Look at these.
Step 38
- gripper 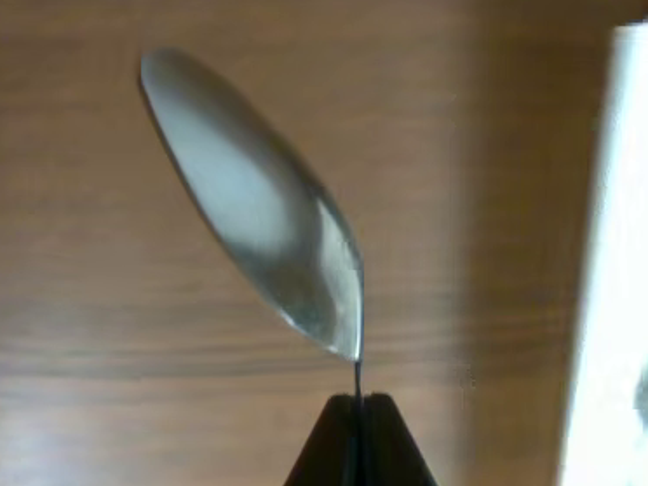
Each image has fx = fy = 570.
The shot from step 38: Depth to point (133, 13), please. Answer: Roughly 194 mm
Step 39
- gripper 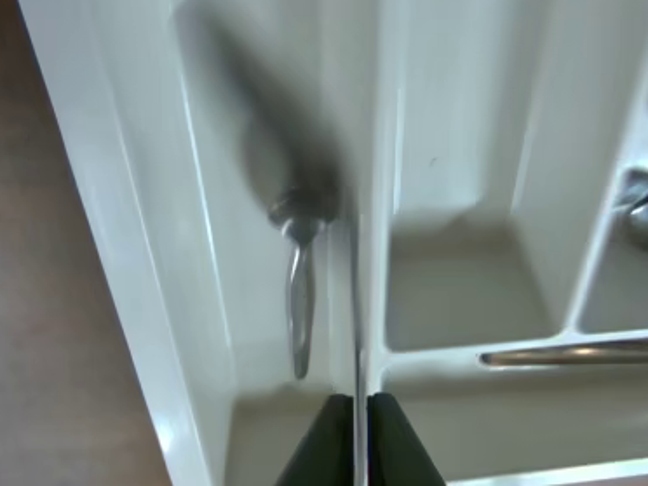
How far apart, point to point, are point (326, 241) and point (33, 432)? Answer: Roughly 200 mm
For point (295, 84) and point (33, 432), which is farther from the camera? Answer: Point (33, 432)
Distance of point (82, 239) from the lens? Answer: Roughly 244 mm
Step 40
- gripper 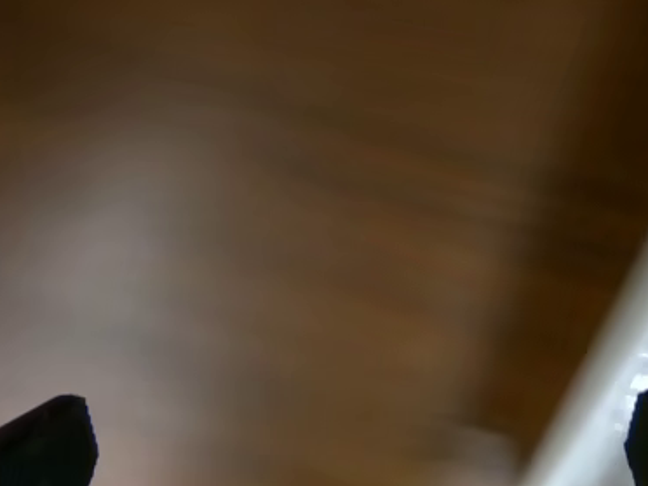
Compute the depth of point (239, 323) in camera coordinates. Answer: Roughly 298 mm
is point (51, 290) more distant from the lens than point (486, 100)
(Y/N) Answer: Y
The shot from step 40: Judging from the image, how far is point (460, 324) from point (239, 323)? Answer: Roughly 113 mm
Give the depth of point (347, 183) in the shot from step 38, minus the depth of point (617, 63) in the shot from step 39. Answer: 55 mm
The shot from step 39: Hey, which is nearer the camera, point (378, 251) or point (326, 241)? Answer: Point (378, 251)
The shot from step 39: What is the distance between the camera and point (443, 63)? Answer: Roughly 206 mm
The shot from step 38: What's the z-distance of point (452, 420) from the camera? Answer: Roughly 266 mm
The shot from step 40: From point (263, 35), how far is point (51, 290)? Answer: Roughly 191 mm
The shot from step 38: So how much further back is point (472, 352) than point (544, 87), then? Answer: Roughly 40 mm
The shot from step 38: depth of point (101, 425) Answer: Roughly 250 mm
